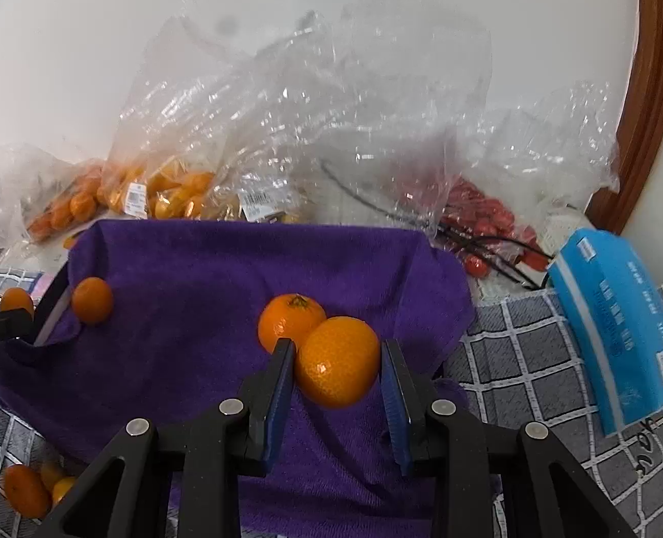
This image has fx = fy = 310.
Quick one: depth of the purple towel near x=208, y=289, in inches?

9.4 in

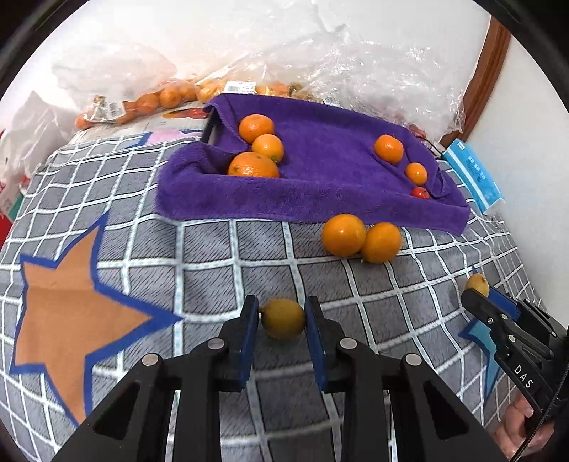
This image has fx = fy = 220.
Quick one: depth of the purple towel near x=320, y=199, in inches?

6.4 in

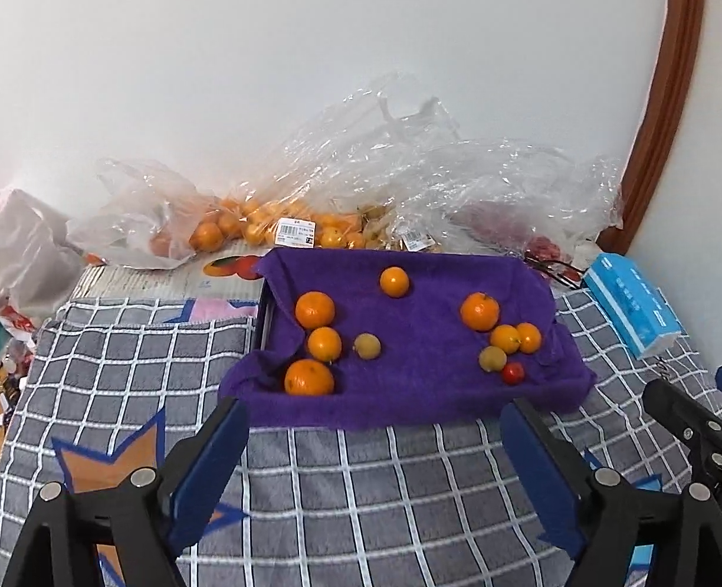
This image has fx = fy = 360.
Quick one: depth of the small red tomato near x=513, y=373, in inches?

13.0 in

